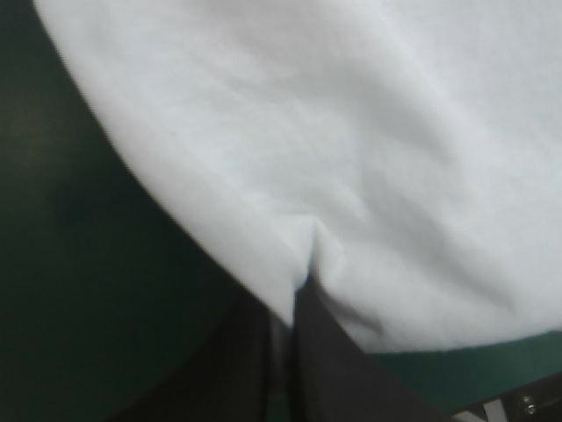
the surface at <500, 109> camera distance:
10.0 centimetres
depth of the surface at <105, 372>:
12.1 centimetres
d(the surface at <217, 49>, the surface at <431, 103>):
4.7 centimetres
Euclidean the surface at <105, 372>–the surface at <215, 316>:
3.5 centimetres
larger camera distance the surface at <215, 316> or the surface at <327, 83>:
The surface at <215, 316>
